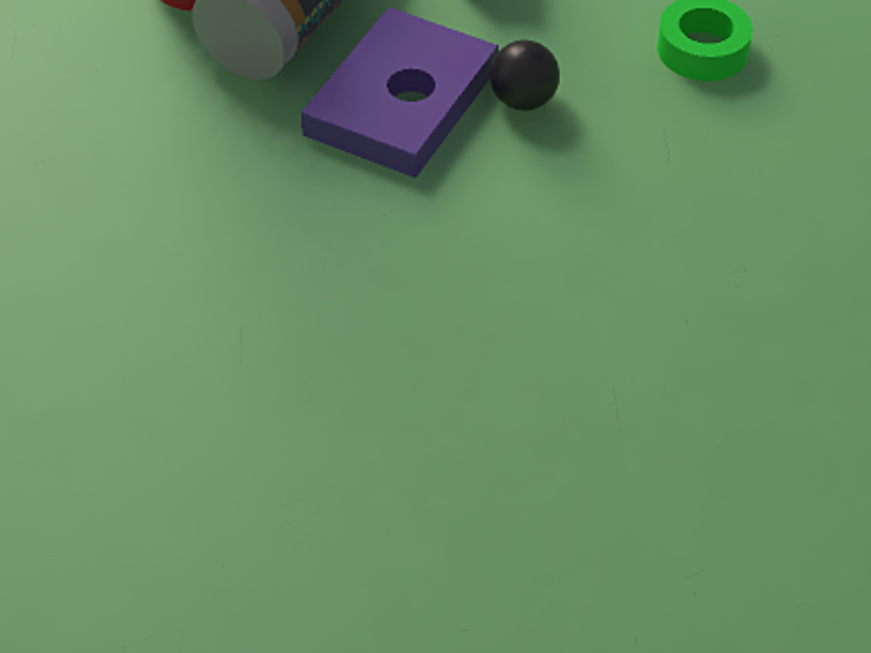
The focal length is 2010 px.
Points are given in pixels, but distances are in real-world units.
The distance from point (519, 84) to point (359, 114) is 9.1cm.
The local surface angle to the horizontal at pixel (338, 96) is 0 deg.
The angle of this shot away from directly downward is 40 deg.
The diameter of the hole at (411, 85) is 2.7cm.
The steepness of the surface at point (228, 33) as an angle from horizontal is 90 deg.
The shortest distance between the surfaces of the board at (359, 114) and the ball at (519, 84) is 0.5cm.
